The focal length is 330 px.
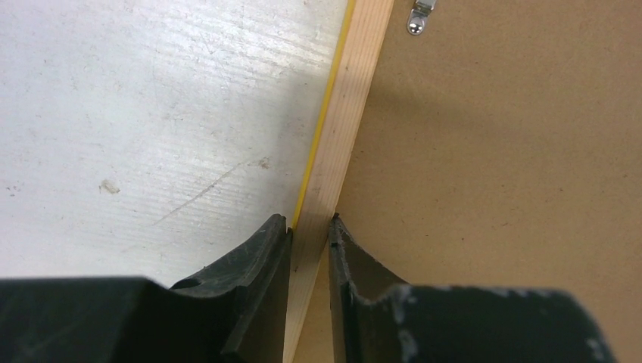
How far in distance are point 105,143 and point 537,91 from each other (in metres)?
0.196

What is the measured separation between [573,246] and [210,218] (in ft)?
0.612

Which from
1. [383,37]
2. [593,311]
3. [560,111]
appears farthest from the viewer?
[593,311]

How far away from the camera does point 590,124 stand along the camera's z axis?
0.503ft

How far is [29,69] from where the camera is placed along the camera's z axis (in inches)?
5.27

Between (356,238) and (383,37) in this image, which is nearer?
(383,37)

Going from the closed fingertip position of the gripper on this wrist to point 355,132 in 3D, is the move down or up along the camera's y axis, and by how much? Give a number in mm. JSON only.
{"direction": "up", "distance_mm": 39}

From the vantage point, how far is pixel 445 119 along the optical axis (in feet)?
0.487

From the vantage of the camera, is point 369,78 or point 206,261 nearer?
point 369,78

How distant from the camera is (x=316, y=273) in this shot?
0.498 feet

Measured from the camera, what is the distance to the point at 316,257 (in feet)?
0.486

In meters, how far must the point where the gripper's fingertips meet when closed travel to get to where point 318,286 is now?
0.035

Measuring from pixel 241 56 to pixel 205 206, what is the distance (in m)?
0.070

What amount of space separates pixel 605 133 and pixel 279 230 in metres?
0.161

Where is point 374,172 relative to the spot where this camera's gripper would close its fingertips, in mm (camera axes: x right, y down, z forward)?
(31, -23, 3)

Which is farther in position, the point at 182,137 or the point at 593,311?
the point at 593,311

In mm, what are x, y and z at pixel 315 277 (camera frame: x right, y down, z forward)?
(-2, 43, 153)

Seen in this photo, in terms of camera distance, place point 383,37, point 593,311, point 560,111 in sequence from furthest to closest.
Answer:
point 593,311, point 560,111, point 383,37

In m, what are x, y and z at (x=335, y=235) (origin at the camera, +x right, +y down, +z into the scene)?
(0.006, 0.018, 0.120)

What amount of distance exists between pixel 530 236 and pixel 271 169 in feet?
0.445

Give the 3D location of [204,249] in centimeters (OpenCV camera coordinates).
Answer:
(-5.6, 3.1, 16.0)

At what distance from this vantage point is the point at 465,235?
164 mm

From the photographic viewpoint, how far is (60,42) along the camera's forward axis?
132 millimetres

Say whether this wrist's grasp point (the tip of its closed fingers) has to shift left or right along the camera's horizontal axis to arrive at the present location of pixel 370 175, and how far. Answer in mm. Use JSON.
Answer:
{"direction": "right", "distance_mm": 29}

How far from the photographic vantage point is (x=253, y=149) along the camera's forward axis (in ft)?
0.493

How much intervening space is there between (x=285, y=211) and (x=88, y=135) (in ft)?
0.305

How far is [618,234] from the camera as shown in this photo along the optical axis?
0.556ft
